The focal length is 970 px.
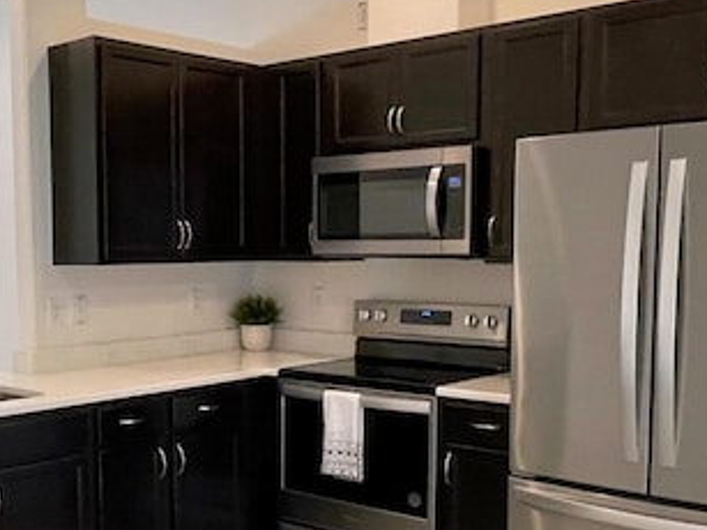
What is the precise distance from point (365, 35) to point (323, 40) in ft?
0.75

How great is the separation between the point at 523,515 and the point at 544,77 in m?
1.57

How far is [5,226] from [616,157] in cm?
460

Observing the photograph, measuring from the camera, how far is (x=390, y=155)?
4.06 m

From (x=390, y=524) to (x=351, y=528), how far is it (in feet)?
0.63

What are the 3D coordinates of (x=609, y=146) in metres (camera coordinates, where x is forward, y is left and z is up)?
(3.02, -0.73, 0.34)

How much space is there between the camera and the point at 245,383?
13.1 feet

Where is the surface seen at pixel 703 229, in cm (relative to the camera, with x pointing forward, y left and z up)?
(285, -94, 9)

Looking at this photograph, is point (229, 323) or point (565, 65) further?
point (229, 323)

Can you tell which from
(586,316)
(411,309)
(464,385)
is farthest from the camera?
(411,309)

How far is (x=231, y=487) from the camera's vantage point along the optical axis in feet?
13.0

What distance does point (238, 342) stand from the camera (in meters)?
4.82

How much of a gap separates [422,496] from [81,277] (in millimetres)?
1674

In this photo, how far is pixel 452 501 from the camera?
11.8ft

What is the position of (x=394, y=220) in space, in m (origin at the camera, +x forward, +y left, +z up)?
(4.03, -0.16, 0.18)

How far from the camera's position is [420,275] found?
4.42 m

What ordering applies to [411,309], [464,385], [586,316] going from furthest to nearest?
[411,309], [464,385], [586,316]

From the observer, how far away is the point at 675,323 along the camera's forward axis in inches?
113

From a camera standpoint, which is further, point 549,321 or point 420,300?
point 420,300

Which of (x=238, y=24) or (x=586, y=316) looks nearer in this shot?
(x=586, y=316)

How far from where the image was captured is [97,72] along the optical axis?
3.72 meters

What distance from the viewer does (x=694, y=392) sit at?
2862 mm

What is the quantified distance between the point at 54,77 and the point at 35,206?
524 mm
